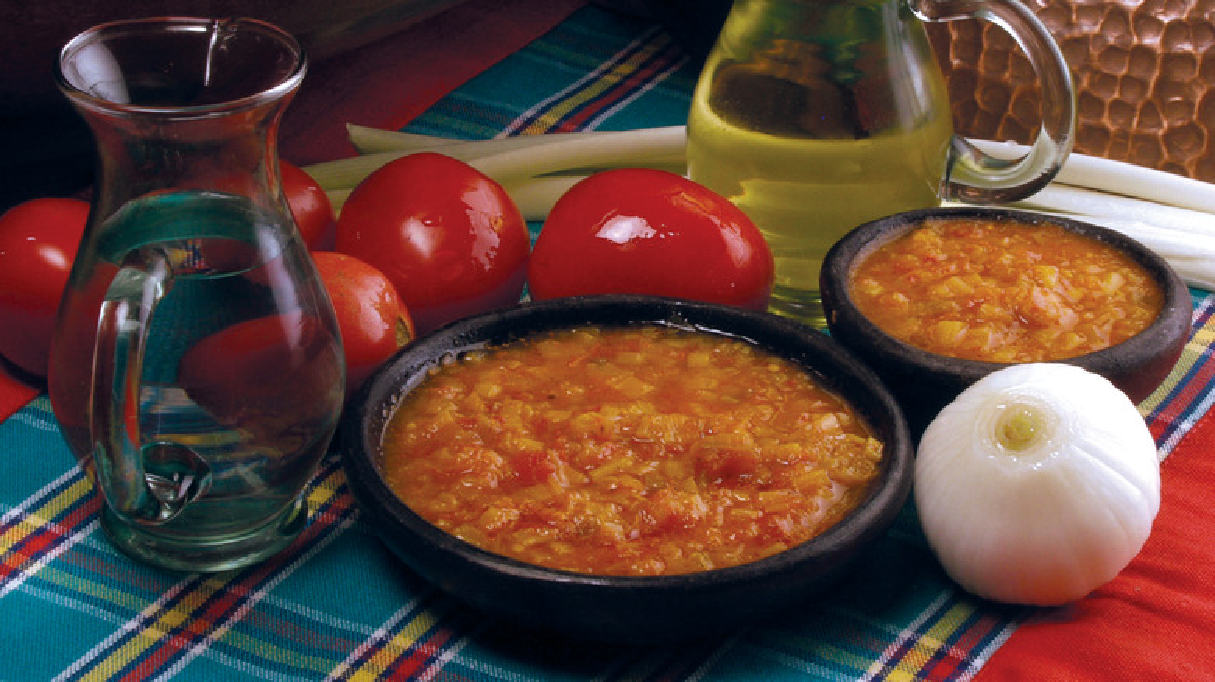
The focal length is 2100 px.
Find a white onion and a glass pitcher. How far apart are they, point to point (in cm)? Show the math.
White onion: pixel (1036, 485), depth ≈ 65.1 cm
Glass pitcher: pixel (193, 298), depth ≈ 63.7 cm
Offset across the image ≈ 26.5 cm
Depth offset = 65.1 − 63.7 = 1.4 cm
Straight-line distance = √(offset across the image² + depth offset²) = √(26.5² + 1.4²) = 26.5 cm
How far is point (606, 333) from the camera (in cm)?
75.7
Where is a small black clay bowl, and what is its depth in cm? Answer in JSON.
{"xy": [594, 590], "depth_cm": 61.2}
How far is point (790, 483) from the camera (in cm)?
67.2
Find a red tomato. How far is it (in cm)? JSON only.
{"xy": [650, 243], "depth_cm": 78.9}
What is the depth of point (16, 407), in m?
0.776
